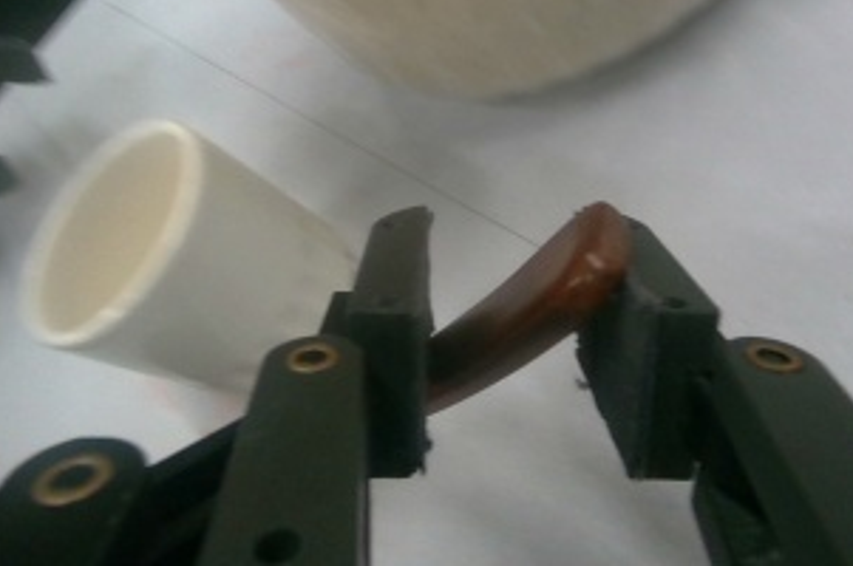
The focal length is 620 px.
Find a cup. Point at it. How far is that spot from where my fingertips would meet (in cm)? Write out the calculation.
Where the fingertips would meet: pixel (498, 261), depth ≈ 11.2 cm
Cup: pixel (154, 261), depth ≈ 13.5 cm
Forward = object depth - fingertip depth = 13.5 - 11.2 = 2.3 cm
Right of the fingertips ≈ -7.4 cm
Down from the fingertips ≈ 0.2 cm
Total distance = sqrt(forward^2 + right^2 + down^2) = sqrt(2.3^2 + (-7.4)^2 + 0.2^2) = 7.8 cm
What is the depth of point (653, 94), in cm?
17.2
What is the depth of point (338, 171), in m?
0.229
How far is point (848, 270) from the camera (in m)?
0.128
